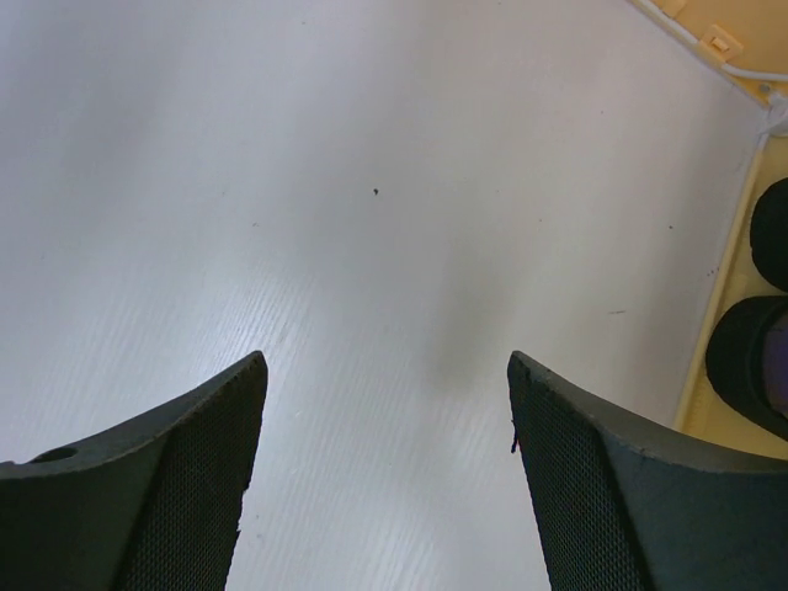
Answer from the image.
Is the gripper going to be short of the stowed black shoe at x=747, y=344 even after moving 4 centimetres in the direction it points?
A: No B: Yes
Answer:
B: Yes
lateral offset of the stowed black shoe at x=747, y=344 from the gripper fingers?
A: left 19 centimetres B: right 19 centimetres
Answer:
B: right 19 centimetres
